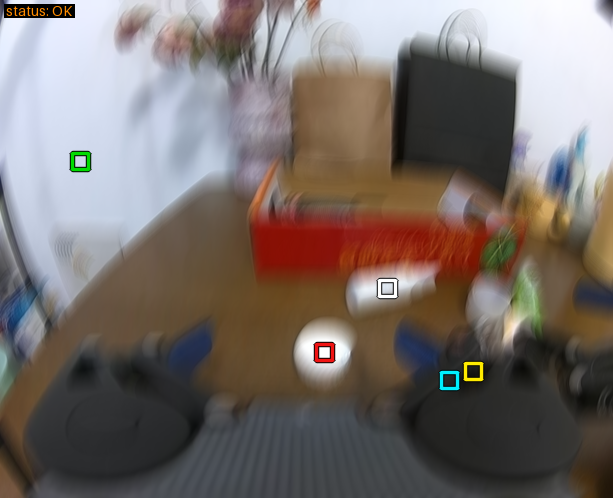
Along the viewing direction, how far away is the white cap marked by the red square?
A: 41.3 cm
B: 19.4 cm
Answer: B: 19.4 cm
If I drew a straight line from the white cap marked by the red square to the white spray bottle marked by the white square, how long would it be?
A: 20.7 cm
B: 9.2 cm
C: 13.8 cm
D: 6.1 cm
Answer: B: 9.2 cm
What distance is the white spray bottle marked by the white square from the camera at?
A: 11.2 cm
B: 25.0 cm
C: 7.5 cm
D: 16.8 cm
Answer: B: 25.0 cm
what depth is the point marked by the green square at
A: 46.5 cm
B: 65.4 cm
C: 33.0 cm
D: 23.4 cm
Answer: B: 65.4 cm
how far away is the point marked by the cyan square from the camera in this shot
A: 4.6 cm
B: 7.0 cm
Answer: B: 7.0 cm
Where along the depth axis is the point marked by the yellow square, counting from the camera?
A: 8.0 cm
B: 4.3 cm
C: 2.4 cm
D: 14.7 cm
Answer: A: 8.0 cm
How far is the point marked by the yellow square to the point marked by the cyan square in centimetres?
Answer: 1.9 cm
